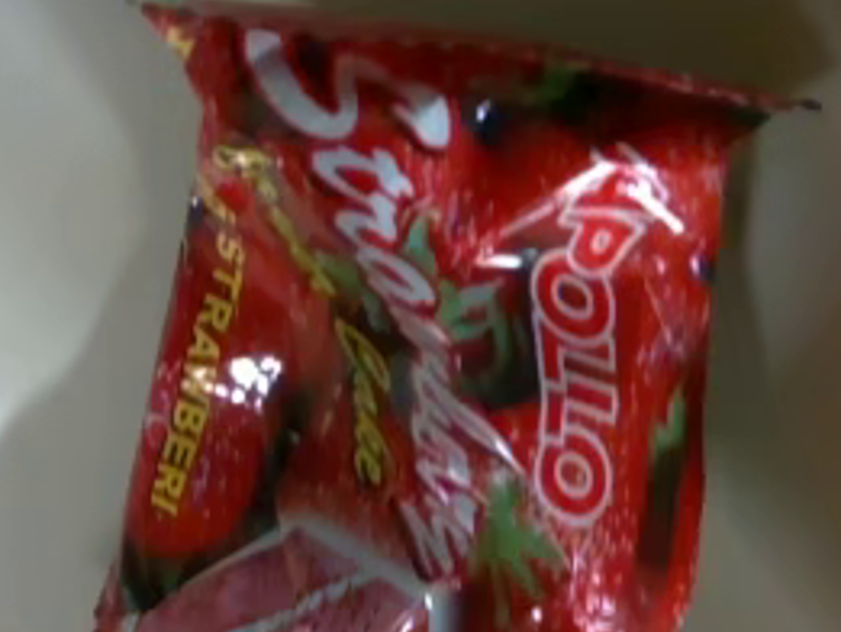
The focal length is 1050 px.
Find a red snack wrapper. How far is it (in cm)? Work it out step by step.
Pixel: (410, 540)
Opposite edges: (139, 452), (698, 526)
Apparent span = √((698 − 139)² + (526 − 452)²) = 564 px
Real span ≈ 5.3 cm
Depth = focal length × real span / apparent span = 1050 × 5.3 / 564 = 9.9 cm
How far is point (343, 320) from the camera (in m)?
0.091
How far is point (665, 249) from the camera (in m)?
0.082
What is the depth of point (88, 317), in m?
0.118
